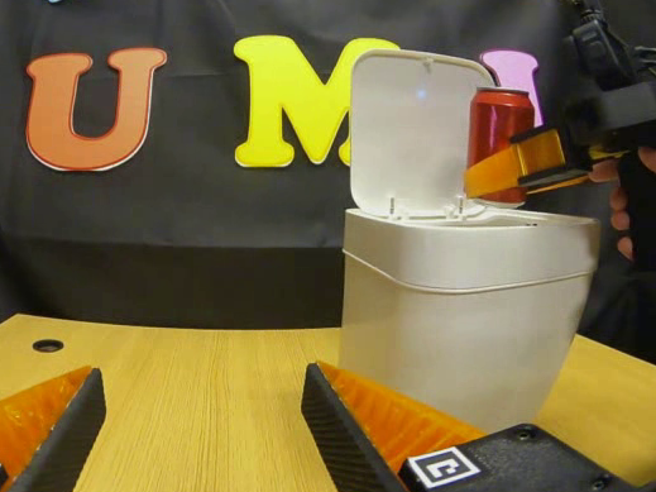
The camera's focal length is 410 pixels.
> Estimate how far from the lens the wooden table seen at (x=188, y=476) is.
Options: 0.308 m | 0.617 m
0.308 m
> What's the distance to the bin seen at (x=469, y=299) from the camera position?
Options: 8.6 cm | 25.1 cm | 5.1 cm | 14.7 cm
25.1 cm
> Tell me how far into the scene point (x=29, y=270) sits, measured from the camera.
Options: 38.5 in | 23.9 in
23.9 in
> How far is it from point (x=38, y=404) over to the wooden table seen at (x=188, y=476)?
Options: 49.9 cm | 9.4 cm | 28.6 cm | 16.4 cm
28.6 cm
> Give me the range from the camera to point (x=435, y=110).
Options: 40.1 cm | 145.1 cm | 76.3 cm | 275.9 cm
40.1 cm
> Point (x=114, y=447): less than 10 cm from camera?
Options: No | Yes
No
